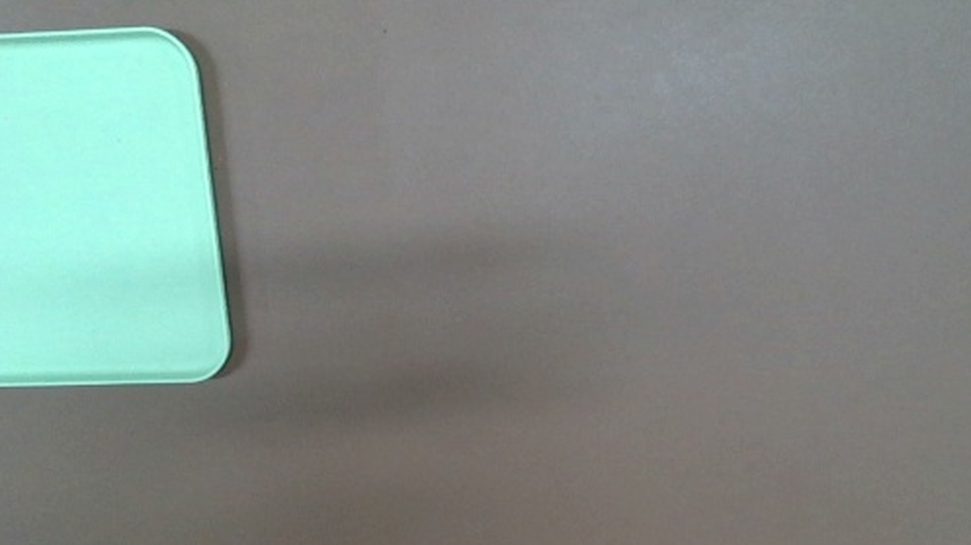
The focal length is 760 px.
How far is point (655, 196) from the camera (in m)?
0.55
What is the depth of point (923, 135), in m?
0.53
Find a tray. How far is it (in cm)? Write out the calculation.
Position in the image: (55, 258)
Endpoints: (52, 33), (60, 383)
Apparent span = sqrt((60 - 52)^2 + (383 - 33)^2) = 350 px
Actual span: about 26.9 cm
Depth = focal length * actual span / apparent span = 760 * 26.9 / 350 = 58.4 cm
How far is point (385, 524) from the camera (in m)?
0.62
